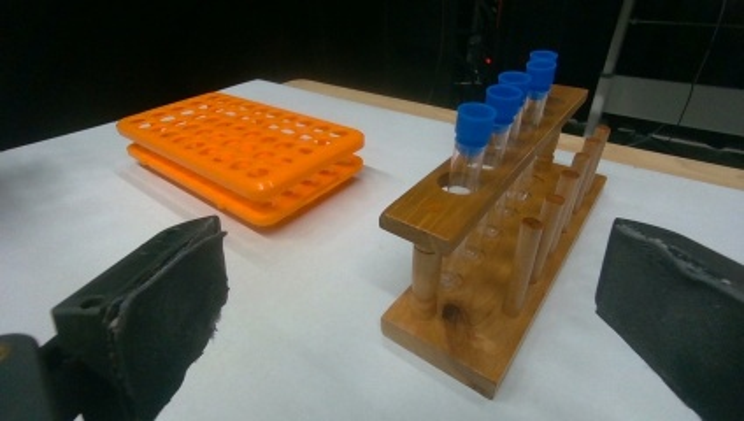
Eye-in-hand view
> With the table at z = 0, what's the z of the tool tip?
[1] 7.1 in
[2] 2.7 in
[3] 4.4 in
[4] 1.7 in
3
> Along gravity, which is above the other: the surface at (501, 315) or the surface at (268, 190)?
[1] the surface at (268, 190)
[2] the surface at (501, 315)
1
